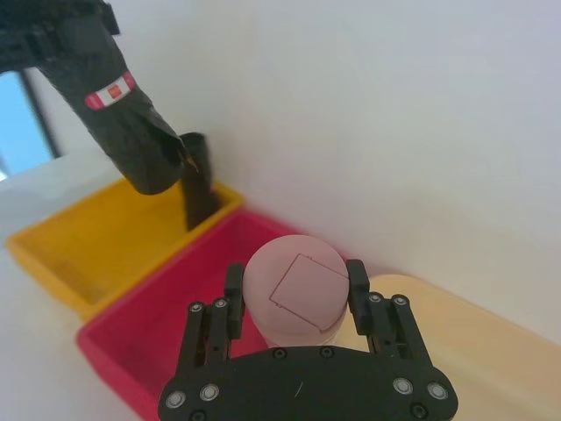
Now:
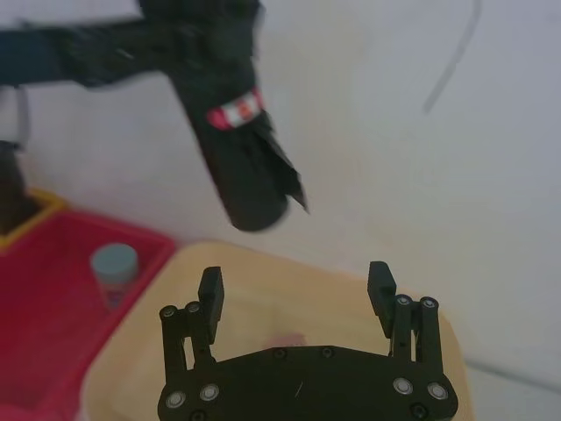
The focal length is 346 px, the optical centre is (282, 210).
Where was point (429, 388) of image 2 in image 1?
on the gripper
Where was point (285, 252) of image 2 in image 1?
[502, 308]
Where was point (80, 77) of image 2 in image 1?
moved
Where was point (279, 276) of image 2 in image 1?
[485, 337]
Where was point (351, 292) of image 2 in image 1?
out of view
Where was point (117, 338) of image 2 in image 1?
hidden
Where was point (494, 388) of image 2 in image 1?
out of view
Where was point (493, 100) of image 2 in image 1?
out of view
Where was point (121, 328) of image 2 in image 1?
hidden
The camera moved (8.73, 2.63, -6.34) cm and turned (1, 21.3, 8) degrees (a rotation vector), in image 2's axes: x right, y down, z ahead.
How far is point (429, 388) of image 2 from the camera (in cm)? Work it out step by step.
Same point in image 1: it moves with the camera, so can't triangulate
Estimated depth ≈ 10.2 cm
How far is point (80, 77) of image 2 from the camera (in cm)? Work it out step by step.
Same point in image 1: it moved, so can't triangulate
Estimated depth ≈ 15.2 cm
